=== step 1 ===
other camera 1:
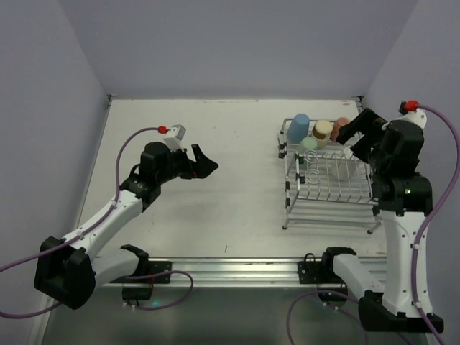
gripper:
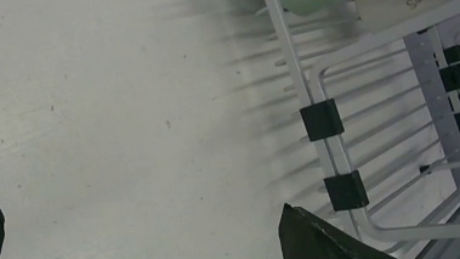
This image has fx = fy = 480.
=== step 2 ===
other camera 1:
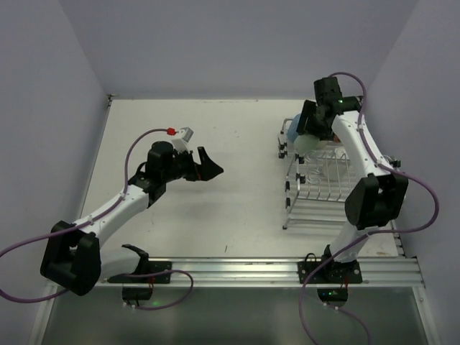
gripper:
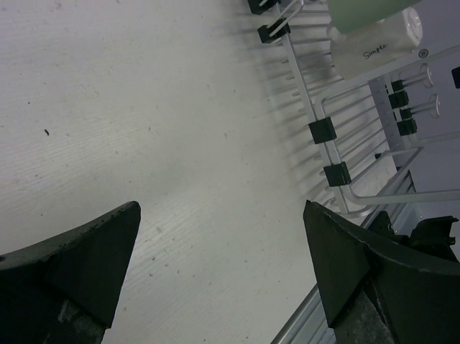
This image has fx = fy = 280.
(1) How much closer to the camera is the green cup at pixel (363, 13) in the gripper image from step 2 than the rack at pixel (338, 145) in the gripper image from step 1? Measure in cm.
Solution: 6.2
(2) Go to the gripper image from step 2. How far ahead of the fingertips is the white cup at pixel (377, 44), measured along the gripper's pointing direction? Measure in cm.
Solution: 33.5
